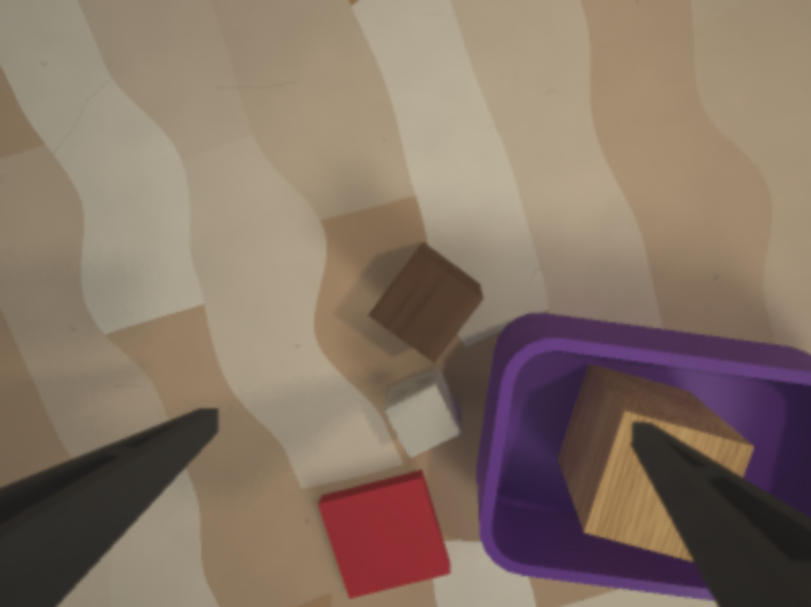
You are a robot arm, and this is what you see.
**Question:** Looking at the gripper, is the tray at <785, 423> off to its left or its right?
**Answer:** right

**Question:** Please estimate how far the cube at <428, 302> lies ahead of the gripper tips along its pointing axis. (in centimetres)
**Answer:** 7.7

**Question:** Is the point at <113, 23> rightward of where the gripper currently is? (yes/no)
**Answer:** No

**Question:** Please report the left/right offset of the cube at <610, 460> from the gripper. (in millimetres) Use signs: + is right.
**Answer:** 59

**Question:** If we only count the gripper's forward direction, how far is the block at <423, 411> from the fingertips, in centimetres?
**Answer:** 8.5

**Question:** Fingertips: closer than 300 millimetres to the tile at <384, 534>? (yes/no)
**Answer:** Yes

